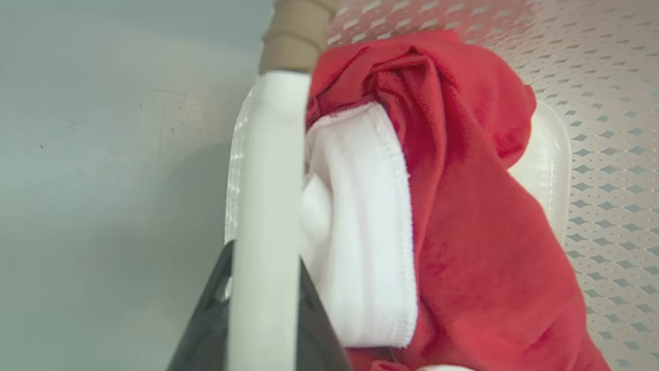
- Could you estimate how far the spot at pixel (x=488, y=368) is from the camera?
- 15.2 cm.
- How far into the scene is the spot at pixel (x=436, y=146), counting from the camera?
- 15.2 cm.
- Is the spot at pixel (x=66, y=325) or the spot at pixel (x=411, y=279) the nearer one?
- The spot at pixel (x=411, y=279).
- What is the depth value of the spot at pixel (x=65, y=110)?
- 23.9 cm.
